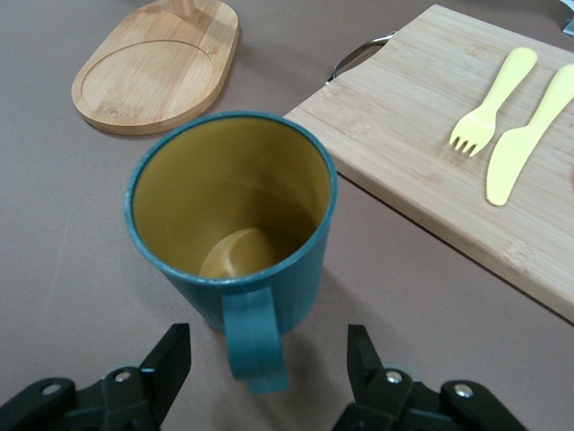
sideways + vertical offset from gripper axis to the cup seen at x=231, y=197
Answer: 23 millimetres to the left / 72 millimetres up
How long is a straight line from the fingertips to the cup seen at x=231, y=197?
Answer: 86 millimetres
